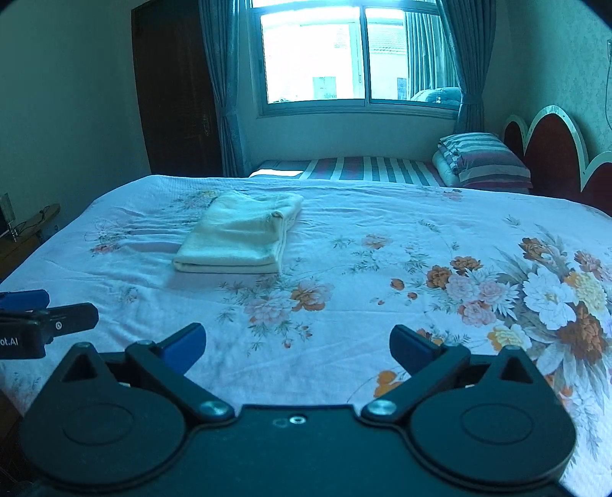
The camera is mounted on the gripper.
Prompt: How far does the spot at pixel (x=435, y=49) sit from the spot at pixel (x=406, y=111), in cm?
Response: 175.0 centimetres

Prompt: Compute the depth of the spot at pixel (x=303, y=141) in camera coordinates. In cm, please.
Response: 213.0 centimetres

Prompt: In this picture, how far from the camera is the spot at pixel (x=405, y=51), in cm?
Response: 259.9 centimetres

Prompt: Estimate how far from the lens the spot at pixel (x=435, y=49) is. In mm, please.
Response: 2444 millimetres

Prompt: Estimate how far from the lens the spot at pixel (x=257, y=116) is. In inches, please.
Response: 81.2 inches

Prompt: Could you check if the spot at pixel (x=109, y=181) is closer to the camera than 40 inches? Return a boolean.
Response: false

